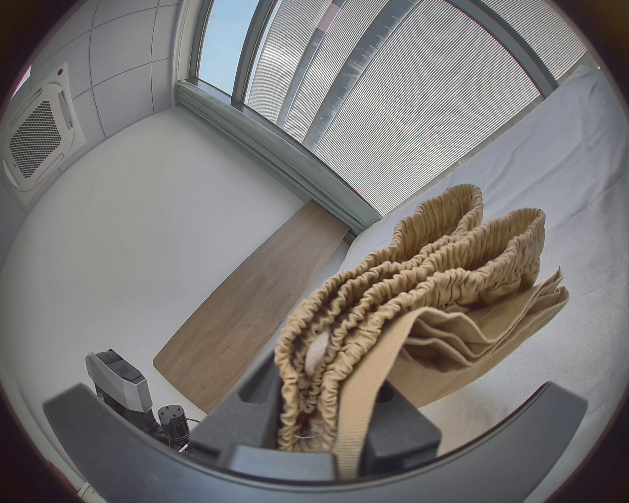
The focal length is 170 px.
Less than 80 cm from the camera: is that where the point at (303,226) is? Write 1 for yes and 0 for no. 0
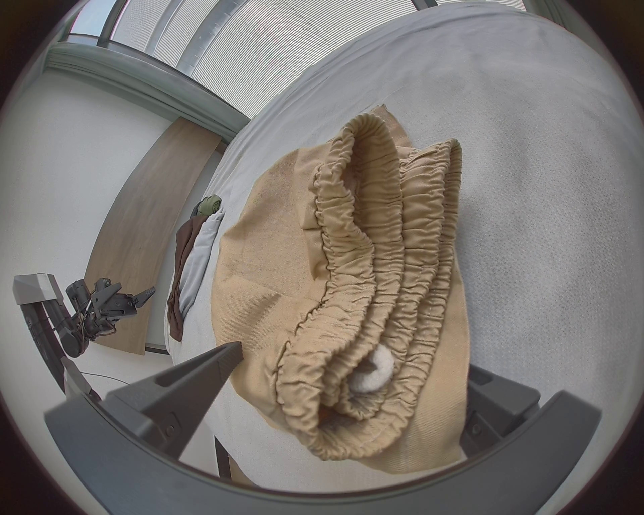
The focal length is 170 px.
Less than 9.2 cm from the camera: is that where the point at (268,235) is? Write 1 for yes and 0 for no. 0
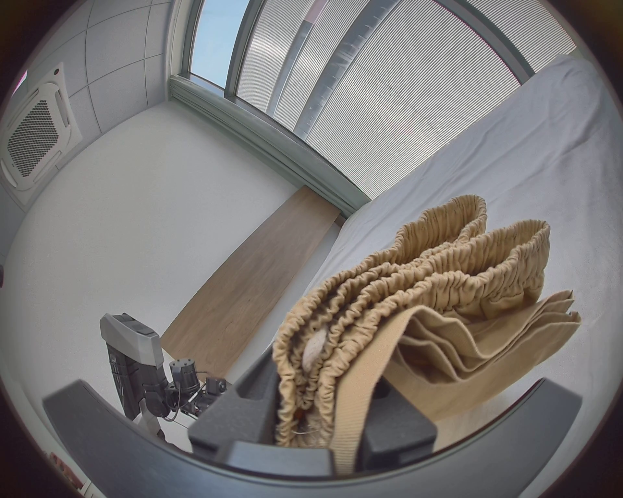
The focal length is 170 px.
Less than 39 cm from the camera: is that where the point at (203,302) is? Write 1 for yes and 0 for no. 0
